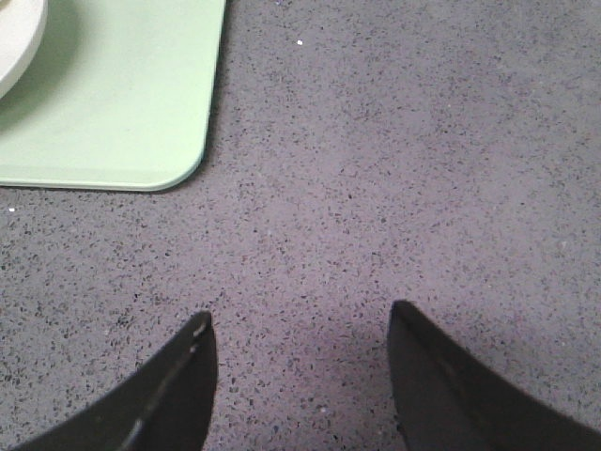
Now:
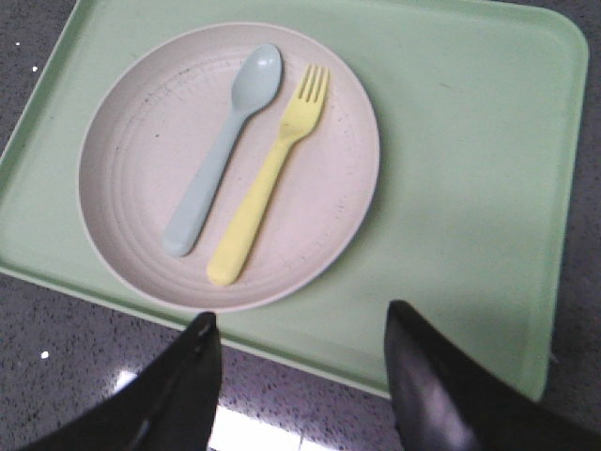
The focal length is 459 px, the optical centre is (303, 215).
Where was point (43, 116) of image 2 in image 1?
out of view
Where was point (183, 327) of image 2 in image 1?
out of view
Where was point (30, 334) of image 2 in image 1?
out of view
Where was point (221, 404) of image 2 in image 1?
out of view
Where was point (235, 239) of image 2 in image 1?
out of view
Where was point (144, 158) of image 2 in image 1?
out of view
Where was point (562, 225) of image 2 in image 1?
[214, 52]
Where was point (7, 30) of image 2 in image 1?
out of view
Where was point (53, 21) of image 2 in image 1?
out of view
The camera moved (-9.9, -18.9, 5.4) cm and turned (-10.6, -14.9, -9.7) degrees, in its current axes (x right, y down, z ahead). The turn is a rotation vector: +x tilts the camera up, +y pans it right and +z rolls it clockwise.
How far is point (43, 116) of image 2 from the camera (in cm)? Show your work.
Match in image 1: out of view, so can't triangulate
Depth by eye ≈ 35.6 cm
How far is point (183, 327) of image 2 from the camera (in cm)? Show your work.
Match in image 1: out of view, so can't triangulate
Depth by eye ≈ 28.5 cm
